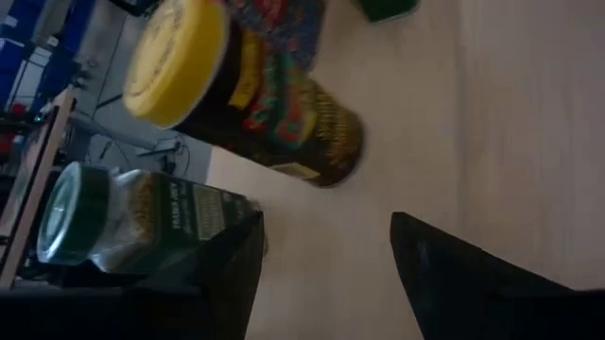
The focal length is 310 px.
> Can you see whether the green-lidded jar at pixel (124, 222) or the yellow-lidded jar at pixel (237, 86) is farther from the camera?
The green-lidded jar, it's more distant.
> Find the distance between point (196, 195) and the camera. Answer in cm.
That's 16.6 centimetres.
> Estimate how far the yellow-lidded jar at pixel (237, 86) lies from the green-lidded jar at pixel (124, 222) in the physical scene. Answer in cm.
Roughly 8.0 centimetres.
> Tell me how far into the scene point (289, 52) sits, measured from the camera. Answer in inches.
Point (289, 52) sits about 7.4 inches away.
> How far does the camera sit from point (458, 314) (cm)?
That's 7.0 centimetres.
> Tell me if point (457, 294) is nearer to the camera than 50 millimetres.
no
